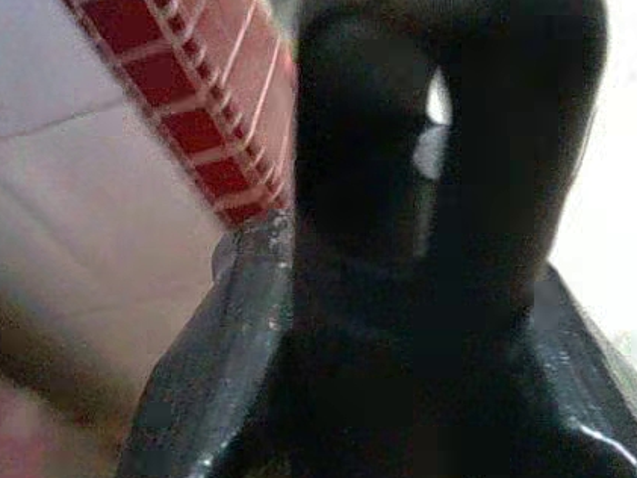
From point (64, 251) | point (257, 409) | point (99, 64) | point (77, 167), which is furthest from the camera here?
point (64, 251)

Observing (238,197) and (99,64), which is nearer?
(99,64)

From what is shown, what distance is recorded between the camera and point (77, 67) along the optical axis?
0.44 meters

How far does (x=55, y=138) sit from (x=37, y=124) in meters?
0.02

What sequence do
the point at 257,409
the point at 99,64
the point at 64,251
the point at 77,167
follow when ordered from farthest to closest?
the point at 64,251 → the point at 77,167 → the point at 99,64 → the point at 257,409

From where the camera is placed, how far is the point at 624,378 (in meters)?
0.06

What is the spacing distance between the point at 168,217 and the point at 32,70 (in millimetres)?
162

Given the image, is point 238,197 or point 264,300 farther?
point 238,197

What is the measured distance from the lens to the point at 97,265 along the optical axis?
2.008ft

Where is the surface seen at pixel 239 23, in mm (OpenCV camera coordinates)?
(-73, -199, 557)

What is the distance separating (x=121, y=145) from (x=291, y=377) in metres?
0.46

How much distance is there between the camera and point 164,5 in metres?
0.41

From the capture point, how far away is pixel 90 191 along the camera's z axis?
531 millimetres

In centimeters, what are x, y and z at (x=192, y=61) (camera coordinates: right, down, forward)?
(-9.2, -13.1, 44.4)

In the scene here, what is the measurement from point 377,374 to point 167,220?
0.50 m

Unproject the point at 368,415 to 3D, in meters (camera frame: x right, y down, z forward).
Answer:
(0.005, 0.018, 0.064)

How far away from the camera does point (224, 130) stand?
487 millimetres

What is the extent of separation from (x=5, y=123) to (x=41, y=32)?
4.09 inches

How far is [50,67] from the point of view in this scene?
1.442 ft

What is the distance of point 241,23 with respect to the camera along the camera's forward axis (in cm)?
56.1

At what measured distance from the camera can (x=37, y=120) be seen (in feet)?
1.57

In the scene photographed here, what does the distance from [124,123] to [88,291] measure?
0.811 feet
